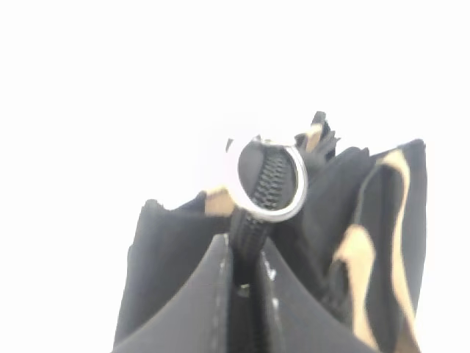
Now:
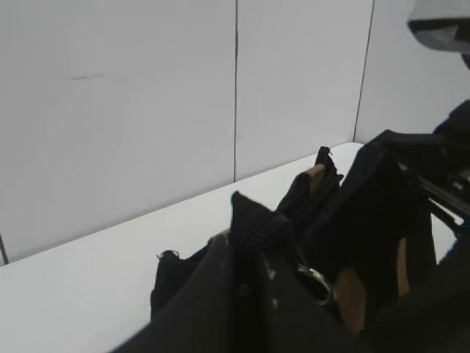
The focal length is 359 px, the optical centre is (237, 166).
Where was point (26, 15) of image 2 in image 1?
out of view
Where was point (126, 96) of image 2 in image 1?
out of view
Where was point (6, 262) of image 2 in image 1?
out of view
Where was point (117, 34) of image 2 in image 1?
out of view
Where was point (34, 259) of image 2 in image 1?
out of view
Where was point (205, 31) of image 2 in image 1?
out of view
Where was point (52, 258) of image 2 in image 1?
out of view
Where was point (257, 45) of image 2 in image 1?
out of view
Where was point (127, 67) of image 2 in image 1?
out of view
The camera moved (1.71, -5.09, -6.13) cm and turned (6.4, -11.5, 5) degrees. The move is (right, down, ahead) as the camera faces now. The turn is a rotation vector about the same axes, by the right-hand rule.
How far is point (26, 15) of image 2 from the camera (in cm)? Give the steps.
In image 1: out of view, so can't triangulate
Depth by eye ≈ 41.3 cm
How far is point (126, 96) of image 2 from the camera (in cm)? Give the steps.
In image 1: out of view, so can't triangulate
Depth by eye ≈ 51.7 cm
